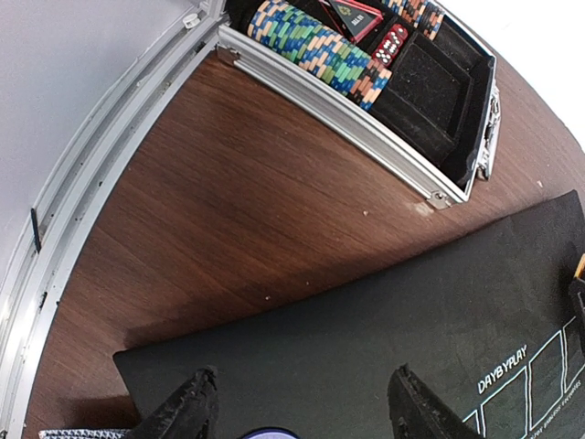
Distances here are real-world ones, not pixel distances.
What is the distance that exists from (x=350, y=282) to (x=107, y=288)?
14.7 cm

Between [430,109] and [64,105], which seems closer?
[64,105]

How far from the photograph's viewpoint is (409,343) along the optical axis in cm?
19.0

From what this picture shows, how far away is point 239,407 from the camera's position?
151mm

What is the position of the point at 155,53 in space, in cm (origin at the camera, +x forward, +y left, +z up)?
(21.3, 12.4, 14.9)

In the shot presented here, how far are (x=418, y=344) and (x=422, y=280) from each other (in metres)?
0.045

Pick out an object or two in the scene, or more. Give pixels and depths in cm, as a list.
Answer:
- striped poker chips (311, 46): 17.1 cm
- silver metal case (320, 115): 20.1 cm

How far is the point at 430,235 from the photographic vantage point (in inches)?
8.65

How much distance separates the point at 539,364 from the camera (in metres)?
0.236

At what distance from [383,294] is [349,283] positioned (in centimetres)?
2.4

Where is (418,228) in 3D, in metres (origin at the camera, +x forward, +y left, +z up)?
(0.217, -0.087, 0.000)

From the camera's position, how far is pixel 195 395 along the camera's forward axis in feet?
0.244

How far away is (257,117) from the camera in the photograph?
0.638ft

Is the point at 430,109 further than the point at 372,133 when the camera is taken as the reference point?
Yes

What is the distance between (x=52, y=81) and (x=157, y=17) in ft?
0.359

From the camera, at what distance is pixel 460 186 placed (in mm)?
200

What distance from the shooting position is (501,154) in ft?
0.886
